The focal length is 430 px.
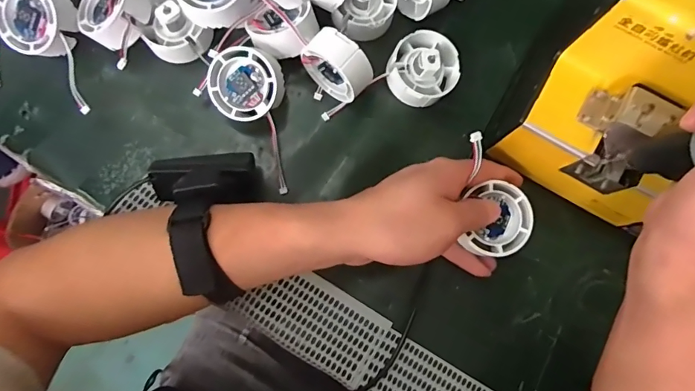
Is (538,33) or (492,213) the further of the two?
(538,33)

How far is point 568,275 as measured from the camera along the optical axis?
343mm

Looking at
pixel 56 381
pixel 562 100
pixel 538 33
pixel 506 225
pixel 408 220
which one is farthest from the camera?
pixel 56 381

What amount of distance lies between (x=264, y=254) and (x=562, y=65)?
0.228 m

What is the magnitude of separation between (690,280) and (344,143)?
9.43 inches

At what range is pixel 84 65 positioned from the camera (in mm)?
337

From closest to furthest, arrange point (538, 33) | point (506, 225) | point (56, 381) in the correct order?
point (506, 225) < point (538, 33) < point (56, 381)

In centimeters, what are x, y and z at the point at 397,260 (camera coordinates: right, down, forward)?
(3.0, 3.9, 25.7)

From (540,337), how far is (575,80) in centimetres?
19.2

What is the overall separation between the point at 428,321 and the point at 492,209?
3.92 inches

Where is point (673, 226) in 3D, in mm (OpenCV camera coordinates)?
(144, 14, 189)

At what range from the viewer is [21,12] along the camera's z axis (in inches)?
12.78

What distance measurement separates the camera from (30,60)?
1.110 feet

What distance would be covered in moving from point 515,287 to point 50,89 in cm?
40.4

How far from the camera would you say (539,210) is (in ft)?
1.137

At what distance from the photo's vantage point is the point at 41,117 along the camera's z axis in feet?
1.122

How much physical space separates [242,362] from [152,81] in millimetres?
322

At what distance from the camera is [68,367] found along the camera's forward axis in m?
1.005

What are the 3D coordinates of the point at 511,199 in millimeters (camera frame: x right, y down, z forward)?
(118, 3, 308)

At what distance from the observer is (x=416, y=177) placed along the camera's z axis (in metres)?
0.268

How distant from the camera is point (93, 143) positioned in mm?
340

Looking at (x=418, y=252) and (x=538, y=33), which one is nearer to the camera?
(x=418, y=252)
